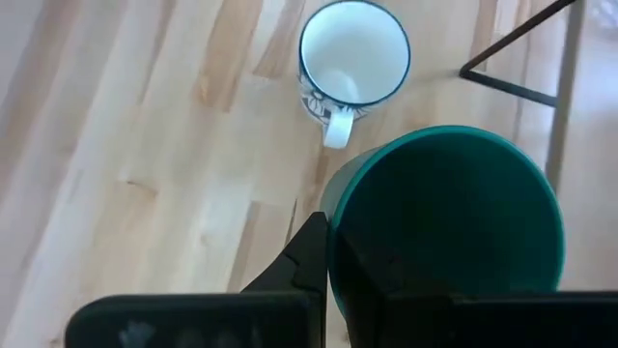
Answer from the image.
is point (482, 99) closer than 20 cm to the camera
nope
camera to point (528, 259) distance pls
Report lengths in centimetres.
11.2 cm
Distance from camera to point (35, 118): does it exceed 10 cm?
yep
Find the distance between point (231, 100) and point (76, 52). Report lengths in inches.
6.4 in
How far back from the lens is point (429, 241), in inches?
5.6 in
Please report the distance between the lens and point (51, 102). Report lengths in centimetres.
30.9 cm
